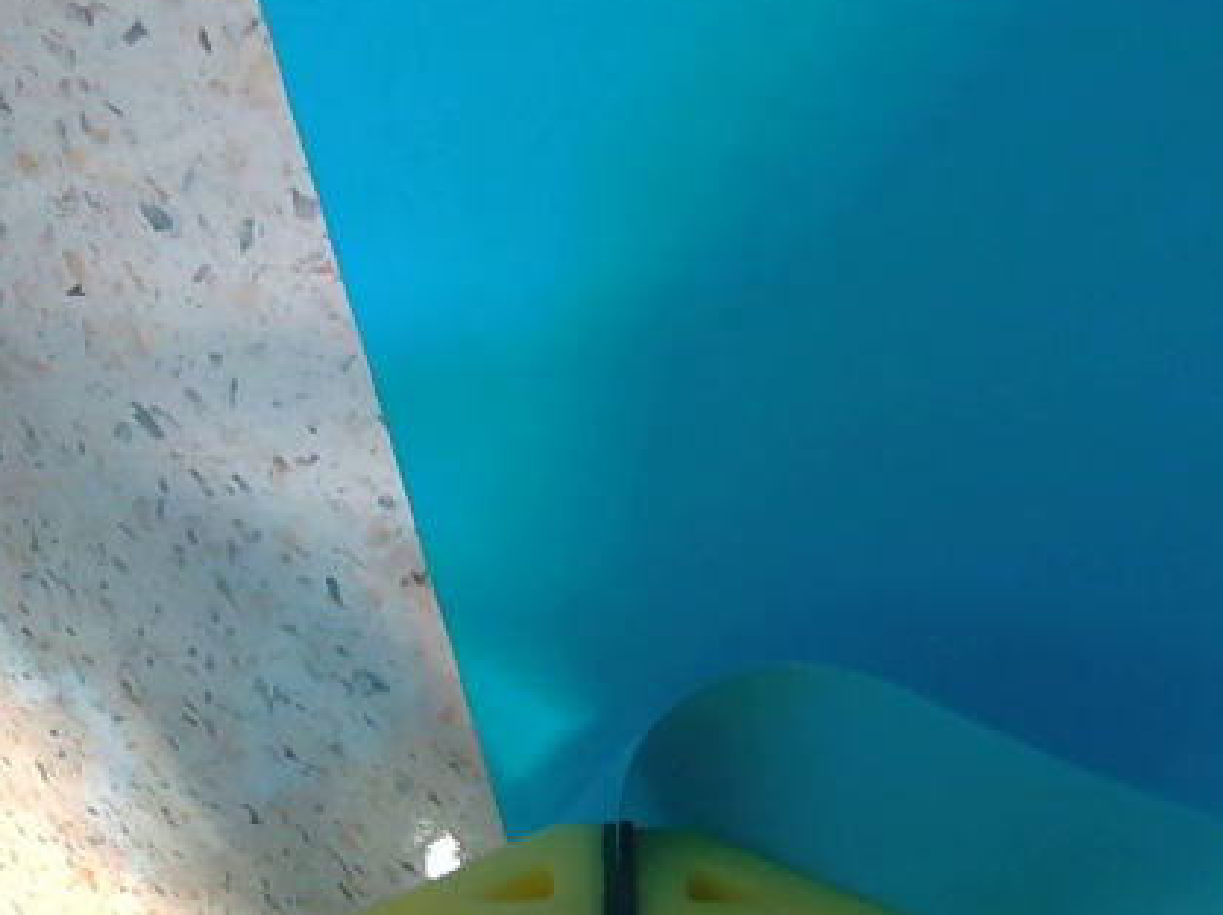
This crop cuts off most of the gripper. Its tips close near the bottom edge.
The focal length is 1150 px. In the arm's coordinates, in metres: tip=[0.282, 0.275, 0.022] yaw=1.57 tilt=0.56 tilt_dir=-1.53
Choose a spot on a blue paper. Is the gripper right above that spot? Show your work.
Blue paper: at (931, 200)
Where the gripper would land: (693, 795)
Offset right in the image ≈ 0.015 m
Offset up in the image ≈ 0.055 m
Image right, in the arm's axes = (cos(yaw), sin(yaw)) = (cos(1.57), sin(1.57)) = (0.001, 1.000)
Image up, in the arm's axes = (-sin(yaw), cos(yaw)) = (-1.000, 0.001)
Move = offset right * image right + offset up * image up = 0.015 * (0.001, 1.000) + 0.055 * (-1.000, 0.001) = (-0.055, 0.015) m
Goal = tip + move = (0.282, 0.275) + (-0.055, 0.015) = (0.227, 0.290) m
Length of the move = sqrt((-0.055)^2 + 0.015^2) = 0.057 m
Lined up (within 0.02 m)? 0.057 >= 0.02, so no
